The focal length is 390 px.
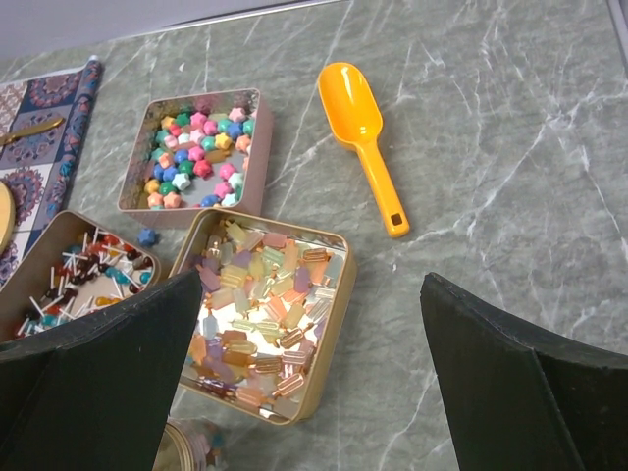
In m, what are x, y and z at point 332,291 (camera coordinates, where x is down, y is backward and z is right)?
(0.062, -0.411, 0.011)

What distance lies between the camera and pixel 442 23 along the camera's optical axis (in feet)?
1.729

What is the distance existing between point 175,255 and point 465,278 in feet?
1.132

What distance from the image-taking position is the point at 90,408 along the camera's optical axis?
82mm

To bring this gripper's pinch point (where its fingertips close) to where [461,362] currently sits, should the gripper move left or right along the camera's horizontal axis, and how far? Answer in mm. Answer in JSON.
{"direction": "right", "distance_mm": 44}

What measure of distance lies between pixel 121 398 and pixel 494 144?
0.450 m

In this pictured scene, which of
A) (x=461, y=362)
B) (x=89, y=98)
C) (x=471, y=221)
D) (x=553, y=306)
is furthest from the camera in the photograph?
(x=89, y=98)

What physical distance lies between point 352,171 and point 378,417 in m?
0.273

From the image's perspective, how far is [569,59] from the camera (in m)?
0.460

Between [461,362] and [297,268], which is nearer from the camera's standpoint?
[461,362]

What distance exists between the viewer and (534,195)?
40.9cm

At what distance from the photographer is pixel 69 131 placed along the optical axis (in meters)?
0.606

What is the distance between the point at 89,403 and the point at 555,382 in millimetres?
91

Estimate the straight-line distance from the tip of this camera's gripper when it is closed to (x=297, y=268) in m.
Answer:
0.281

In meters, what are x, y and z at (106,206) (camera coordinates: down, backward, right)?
(-0.038, -0.544, -0.306)

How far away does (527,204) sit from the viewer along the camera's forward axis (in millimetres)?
407

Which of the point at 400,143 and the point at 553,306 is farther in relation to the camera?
the point at 400,143

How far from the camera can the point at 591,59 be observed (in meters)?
0.454

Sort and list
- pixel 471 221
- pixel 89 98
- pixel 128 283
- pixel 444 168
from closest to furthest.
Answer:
pixel 471 221 < pixel 444 168 < pixel 128 283 < pixel 89 98

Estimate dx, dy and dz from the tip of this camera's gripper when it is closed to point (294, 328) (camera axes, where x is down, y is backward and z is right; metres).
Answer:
(0.081, -0.255, -0.023)

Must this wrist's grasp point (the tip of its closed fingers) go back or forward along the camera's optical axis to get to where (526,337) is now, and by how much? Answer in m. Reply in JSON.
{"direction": "back", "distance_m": 0.065}

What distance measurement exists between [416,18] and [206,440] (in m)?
0.585

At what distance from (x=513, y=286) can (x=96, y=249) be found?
504 millimetres

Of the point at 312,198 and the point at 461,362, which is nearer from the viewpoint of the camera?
the point at 461,362

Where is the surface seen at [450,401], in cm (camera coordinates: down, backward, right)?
(5.0, -11.5, 3.9)

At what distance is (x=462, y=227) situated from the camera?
0.414 metres

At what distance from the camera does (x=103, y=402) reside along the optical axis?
3.40 inches
